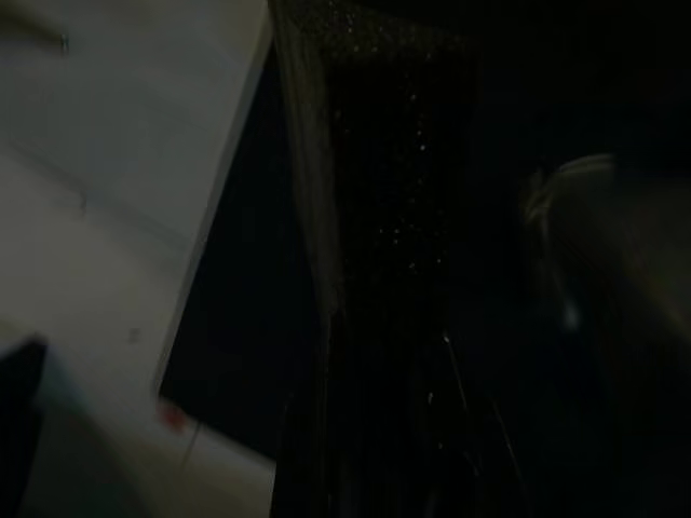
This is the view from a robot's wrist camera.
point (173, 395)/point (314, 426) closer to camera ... point (314, 426)
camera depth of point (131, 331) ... 590mm
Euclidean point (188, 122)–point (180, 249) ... 148mm
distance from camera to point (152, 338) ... 583mm
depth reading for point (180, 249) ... 523mm
